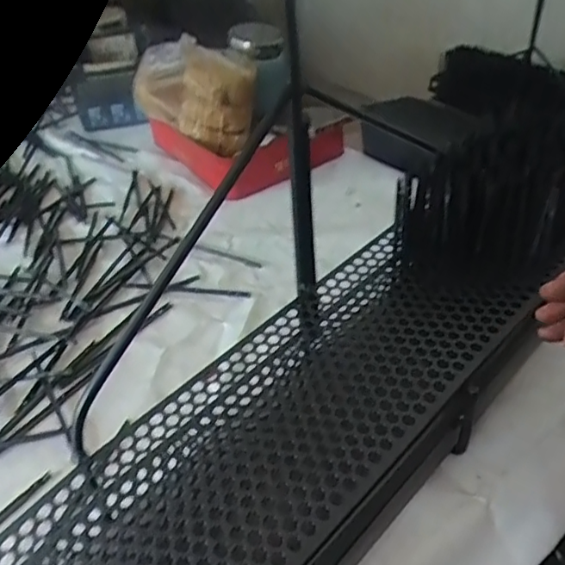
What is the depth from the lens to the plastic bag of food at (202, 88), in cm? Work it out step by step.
Edge pixels: (136, 70), (252, 114)
Physical size across the line of sight ≈ 16.7 cm
Size in pixels = √((252 - 136)² + (114 - 70)²) = 124 px
Focal length ≈ 580 px
Depth = focal length × physical size / size in pixels = 580 × 16.7 / 124 = 78.1 cm
